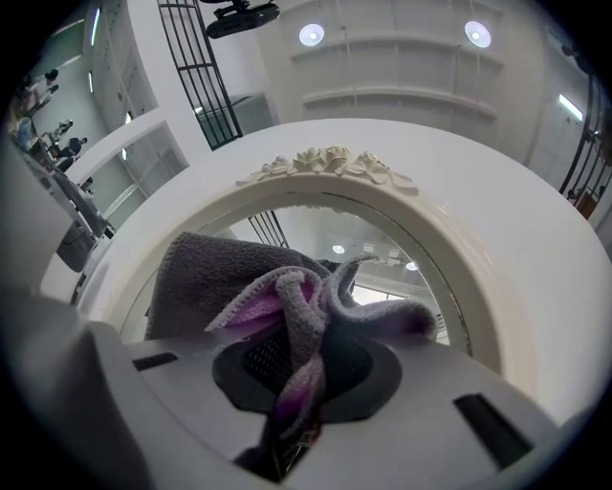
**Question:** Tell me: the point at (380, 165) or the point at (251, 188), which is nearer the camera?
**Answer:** point at (380, 165)

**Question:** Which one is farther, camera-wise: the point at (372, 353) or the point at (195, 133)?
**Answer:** point at (195, 133)

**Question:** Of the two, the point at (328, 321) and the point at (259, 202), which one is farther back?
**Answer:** point at (259, 202)

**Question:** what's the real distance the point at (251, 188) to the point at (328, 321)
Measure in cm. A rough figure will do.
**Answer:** 25

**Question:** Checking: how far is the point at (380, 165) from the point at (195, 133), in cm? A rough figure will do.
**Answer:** 263

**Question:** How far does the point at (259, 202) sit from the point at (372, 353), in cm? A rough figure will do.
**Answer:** 28

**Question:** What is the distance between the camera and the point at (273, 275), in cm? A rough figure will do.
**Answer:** 9

